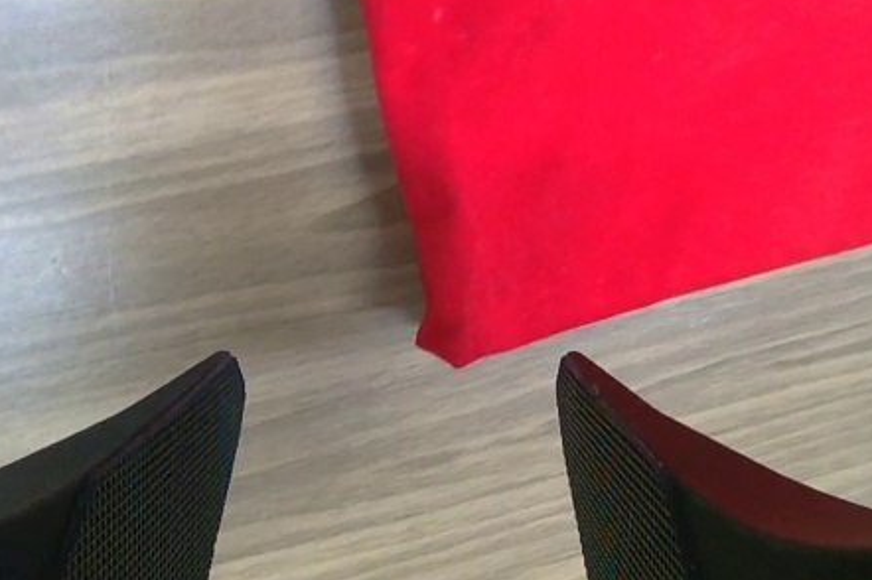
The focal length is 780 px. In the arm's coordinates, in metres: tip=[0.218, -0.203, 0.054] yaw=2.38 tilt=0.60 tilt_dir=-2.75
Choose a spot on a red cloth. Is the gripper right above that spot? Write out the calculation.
Red cloth: pixel (701, 40)
Going straight down, the gripper lands at: (354, 299)
Offset right in the image ≈ 0.083 m
Offset up in the image ≈ 0.060 m
Image right, in the arm's axes = (cos(yaw), sin(yaw)) = (cos(2.38), sin(2.38)) = (-0.724, 0.690)
Image up, in the arm's axes = (-sin(yaw), cos(yaw)) = (-0.690, -0.724)
Move = offset right × image right + offset up × image up = 0.083 × (-0.724, 0.690) + 0.060 × (-0.690, -0.724) = (-0.101, 0.014) m
Target = tip + move = (0.218, -0.203) + (-0.101, 0.014) = (0.117, -0.189) m
Distance to move = √((-0.101)² + 0.014²) = 0.102 m
Lined up (within 0.02 m)? 0.102 ≥ 0.02, so no
